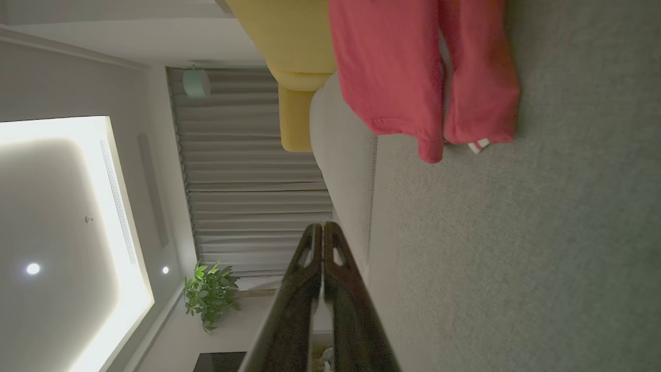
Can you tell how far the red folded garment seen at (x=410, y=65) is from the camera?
0.2 metres
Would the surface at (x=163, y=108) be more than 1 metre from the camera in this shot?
yes
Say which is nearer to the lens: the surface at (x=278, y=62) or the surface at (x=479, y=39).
the surface at (x=479, y=39)
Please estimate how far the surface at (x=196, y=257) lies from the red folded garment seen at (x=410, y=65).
4.5 metres
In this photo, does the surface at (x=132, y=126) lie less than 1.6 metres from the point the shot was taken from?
no
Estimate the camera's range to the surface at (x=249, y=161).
3.8 metres
